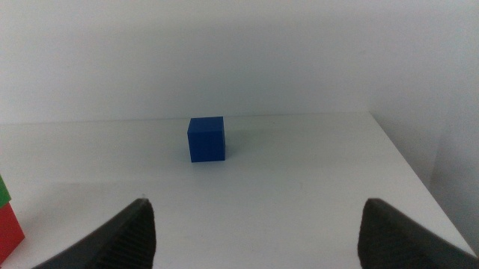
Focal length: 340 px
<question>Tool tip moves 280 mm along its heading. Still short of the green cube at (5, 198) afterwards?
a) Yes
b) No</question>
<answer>b</answer>
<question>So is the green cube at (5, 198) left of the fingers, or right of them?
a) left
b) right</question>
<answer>a</answer>
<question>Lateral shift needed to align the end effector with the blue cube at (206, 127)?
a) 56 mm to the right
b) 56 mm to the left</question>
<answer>b</answer>
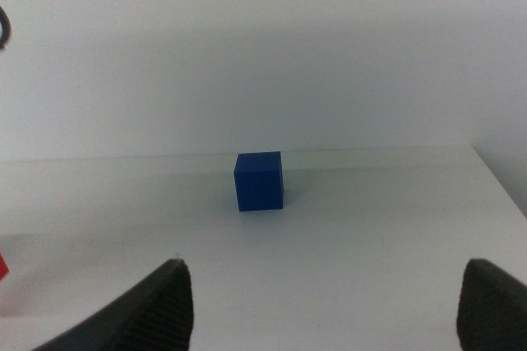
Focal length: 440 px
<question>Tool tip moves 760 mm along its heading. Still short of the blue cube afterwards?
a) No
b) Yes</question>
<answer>a</answer>
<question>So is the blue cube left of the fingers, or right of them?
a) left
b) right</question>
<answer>a</answer>
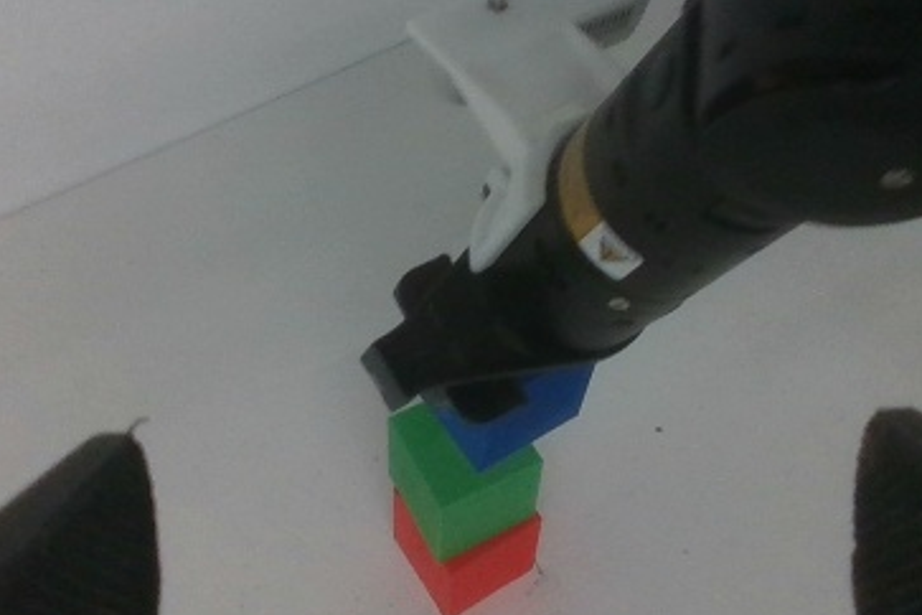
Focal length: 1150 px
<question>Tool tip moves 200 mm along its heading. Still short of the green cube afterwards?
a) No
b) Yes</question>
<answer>b</answer>
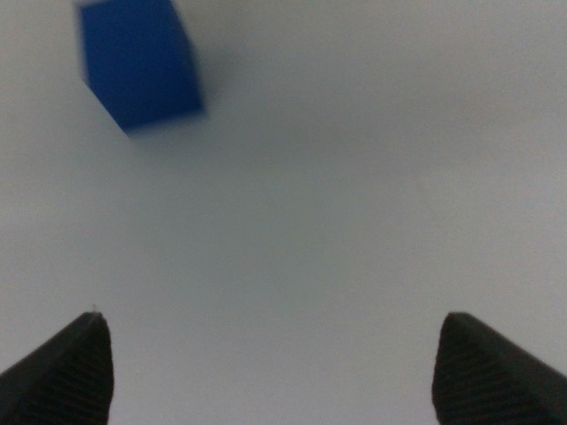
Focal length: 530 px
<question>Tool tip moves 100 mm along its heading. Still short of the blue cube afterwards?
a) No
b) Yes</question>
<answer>b</answer>
